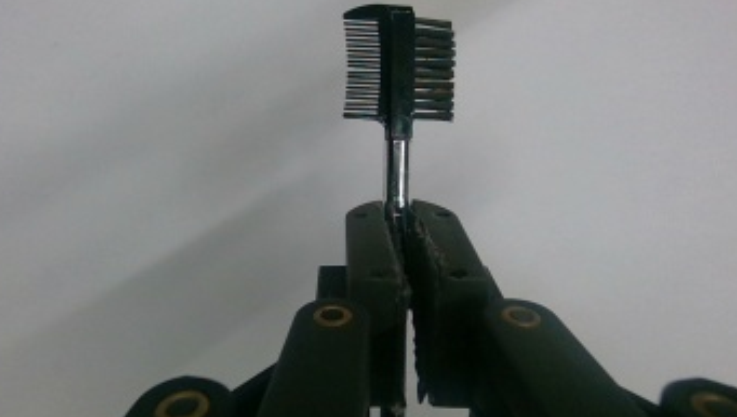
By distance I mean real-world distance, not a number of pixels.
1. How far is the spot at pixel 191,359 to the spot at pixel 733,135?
~227 mm
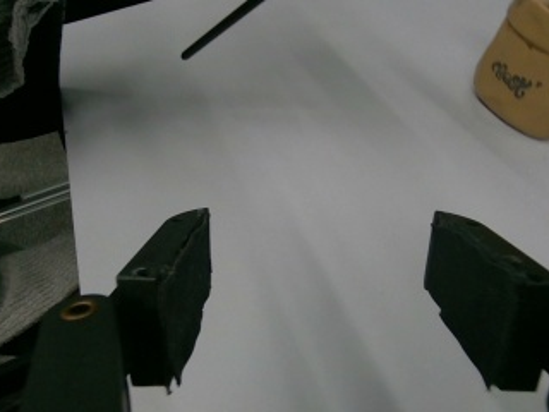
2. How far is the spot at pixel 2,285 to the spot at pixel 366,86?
~372 mm
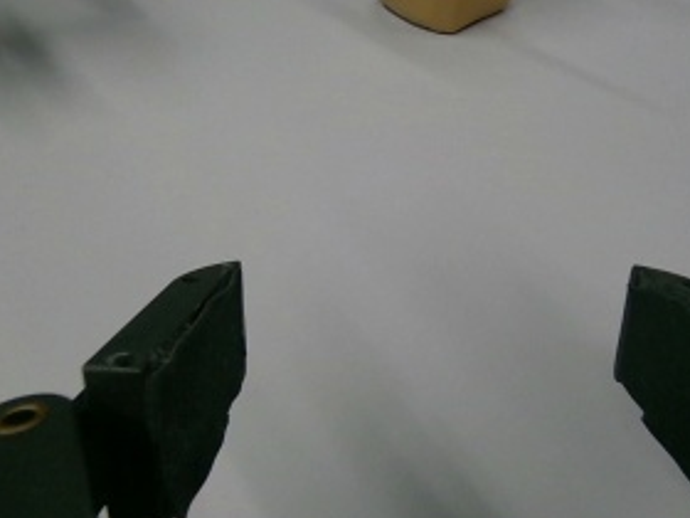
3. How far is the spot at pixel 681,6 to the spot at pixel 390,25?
~165 mm
